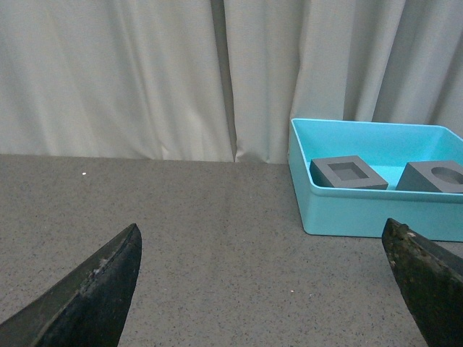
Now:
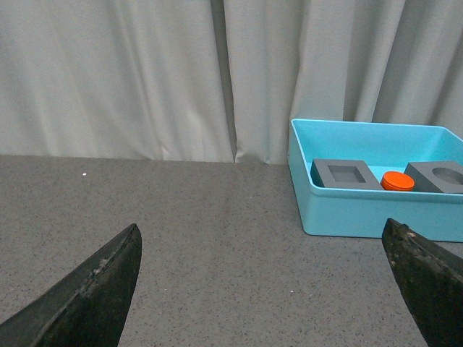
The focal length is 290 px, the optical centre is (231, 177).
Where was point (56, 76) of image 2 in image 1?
[55, 76]
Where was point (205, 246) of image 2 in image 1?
[205, 246]
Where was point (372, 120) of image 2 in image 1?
[372, 119]
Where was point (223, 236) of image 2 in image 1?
[223, 235]
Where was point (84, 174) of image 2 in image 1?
[83, 174]
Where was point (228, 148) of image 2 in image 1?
[228, 147]
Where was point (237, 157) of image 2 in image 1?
[237, 157]
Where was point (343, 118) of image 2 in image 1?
[344, 118]
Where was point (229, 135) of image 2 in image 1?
[229, 134]
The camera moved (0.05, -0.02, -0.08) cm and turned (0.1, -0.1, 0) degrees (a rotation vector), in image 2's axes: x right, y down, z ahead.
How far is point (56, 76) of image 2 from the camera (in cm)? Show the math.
Match in image 1: (55, 76)
Lens distortion: small
Corrected for the turn = (55, 76) rotated by (-0.1, 0.1, 0) degrees = (56, 77)
Disparity in y = 77 - 76 = 1 px, too small to triangulate
Depth by eye ≈ 55.9 cm
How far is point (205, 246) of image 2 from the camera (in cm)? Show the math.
Match in image 1: (205, 246)
Lens distortion: small
Corrected for the turn = (205, 246) rotated by (-0.1, 0.1, 0) degrees = (205, 247)
Disparity in y = 247 - 246 = 1 px, too small to triangulate
Depth by eye ≈ 44.3 cm
